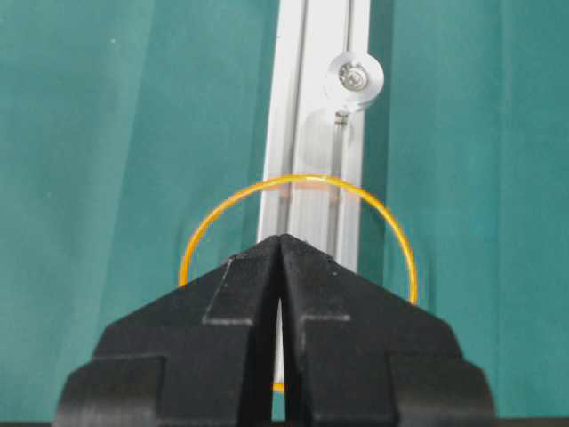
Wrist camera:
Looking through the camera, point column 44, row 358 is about 36.3cm away.
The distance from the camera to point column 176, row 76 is 39.0cm.
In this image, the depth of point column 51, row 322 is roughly 36.3cm.
